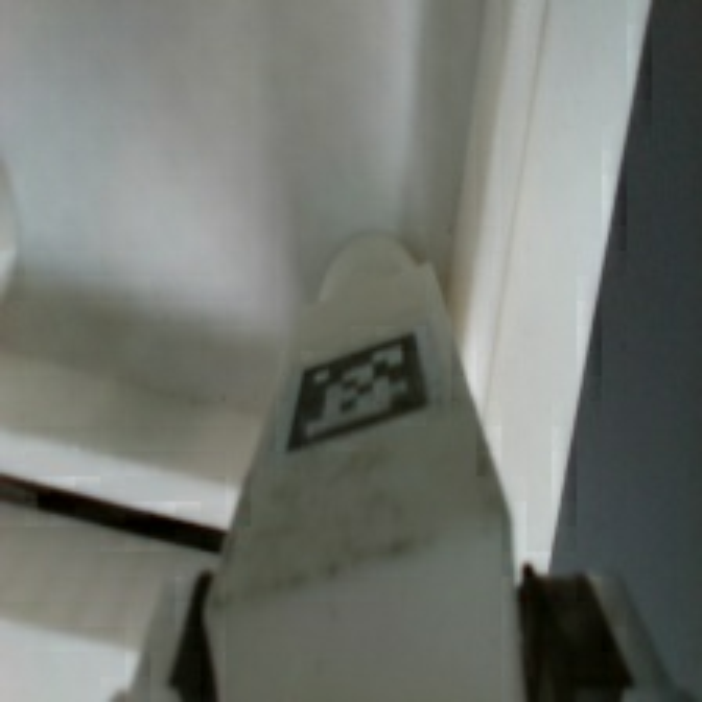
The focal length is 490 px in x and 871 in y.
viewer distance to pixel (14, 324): 5.2 inches.
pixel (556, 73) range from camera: 3.9 inches.
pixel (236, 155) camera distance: 5.1 inches.
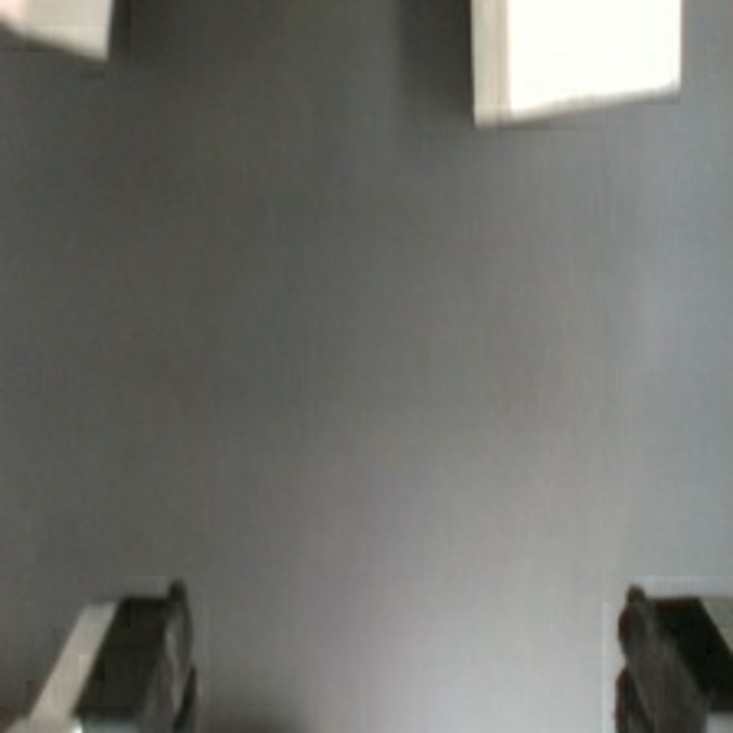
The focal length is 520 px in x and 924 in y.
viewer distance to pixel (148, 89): 4.8 inches.
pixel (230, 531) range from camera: 5.4 inches.
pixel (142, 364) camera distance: 5.1 inches.
